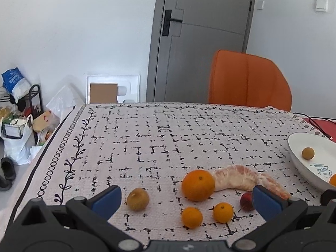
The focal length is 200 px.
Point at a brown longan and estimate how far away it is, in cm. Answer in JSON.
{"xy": [137, 199], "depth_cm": 21.3}
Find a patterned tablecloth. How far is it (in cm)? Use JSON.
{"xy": [163, 132], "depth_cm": 39.2}
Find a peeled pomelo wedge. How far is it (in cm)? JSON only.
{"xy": [239, 177], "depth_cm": 28.1}
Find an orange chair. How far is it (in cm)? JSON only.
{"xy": [248, 81], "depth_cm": 88.2}
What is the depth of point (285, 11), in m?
1.136
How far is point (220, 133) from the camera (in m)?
0.420
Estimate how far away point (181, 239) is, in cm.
19.6
